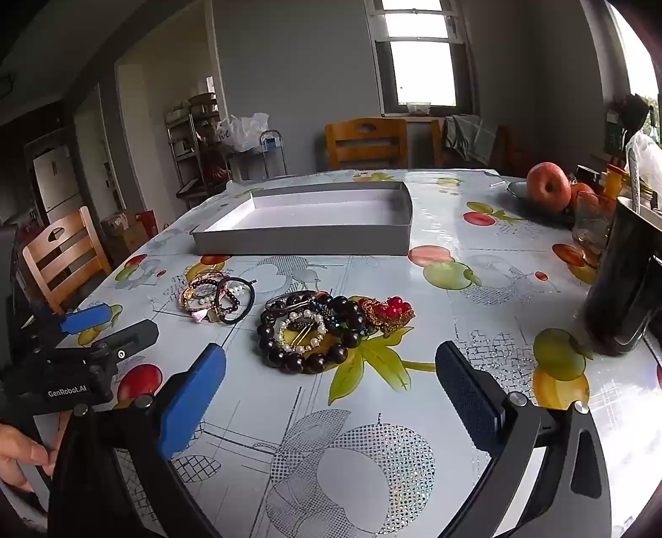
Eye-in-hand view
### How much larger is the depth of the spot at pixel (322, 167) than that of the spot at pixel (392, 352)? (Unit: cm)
122.3 cm

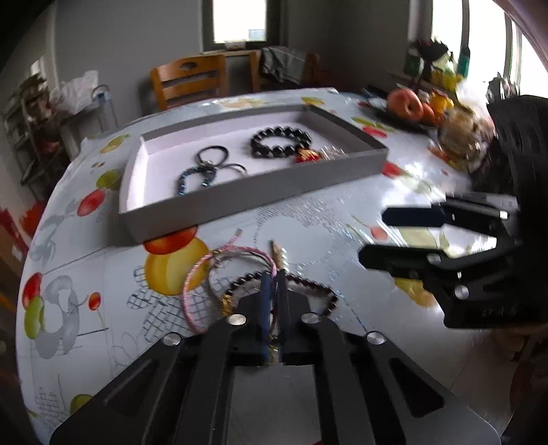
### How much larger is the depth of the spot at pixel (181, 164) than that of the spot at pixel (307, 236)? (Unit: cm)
7.3 cm

